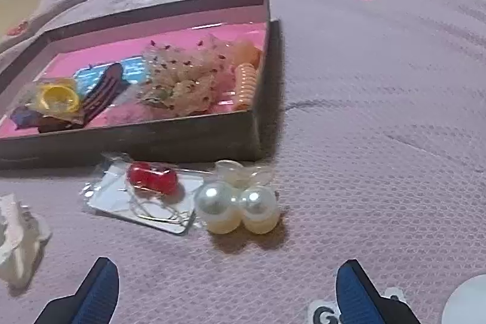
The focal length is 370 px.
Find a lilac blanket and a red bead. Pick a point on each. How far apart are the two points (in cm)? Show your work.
Lilac blanket: pixel (444, 147), depth ≈ 21.0 cm
Red bead: pixel (155, 177), depth ≈ 21.9 cm
Difference in the image plane ≈ 18.6 cm
Depth difference = 21.9 − 21.0 = 0.9 cm
Distance = √(difference in the image plane² + depth difference²) = √(18.6² + 0.9²) = 18.6 cm
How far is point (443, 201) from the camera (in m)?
0.183
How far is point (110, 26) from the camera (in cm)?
41.8
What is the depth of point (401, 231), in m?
0.178
